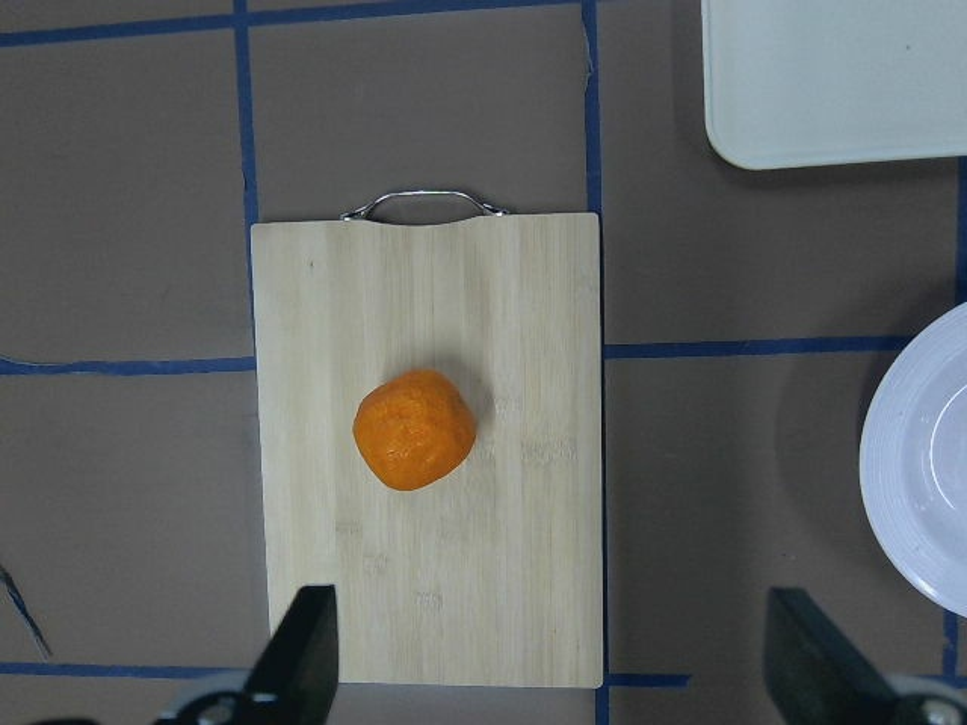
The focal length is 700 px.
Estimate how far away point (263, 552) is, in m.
0.52
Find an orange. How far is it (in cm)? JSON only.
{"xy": [416, 431], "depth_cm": 42.3}
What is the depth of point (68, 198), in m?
0.51
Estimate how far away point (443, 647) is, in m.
0.51
